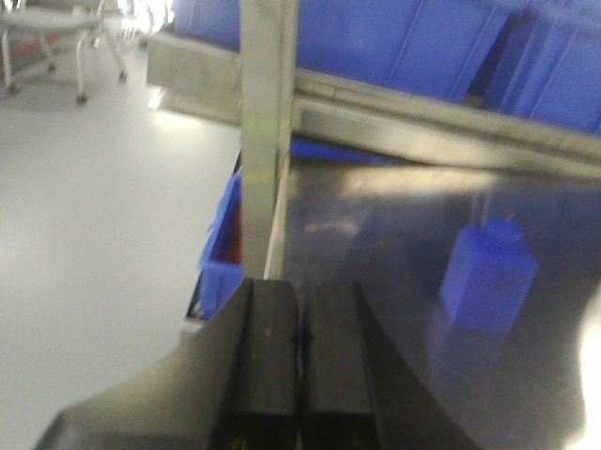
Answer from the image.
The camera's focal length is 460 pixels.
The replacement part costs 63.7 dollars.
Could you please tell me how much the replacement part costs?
63.7 dollars

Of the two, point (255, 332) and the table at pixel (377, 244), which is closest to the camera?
Point (255, 332), it seems.

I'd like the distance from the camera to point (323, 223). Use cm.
The depth is 46.3cm.

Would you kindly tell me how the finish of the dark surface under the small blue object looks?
It looks smooth and shiny, with soft reflections on it.

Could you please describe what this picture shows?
A blurry view from a gripper with dark fingers shows a shiny dark surface with a small blue object on it, a metal frame, blue bins behind it and a pale grey floor to the left.

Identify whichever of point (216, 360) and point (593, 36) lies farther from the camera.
I think point (593, 36).

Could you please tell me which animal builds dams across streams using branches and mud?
Beavers build dams across streams using branches and mud.

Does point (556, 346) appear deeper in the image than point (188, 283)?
no

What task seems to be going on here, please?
Possibly picking up a blue object

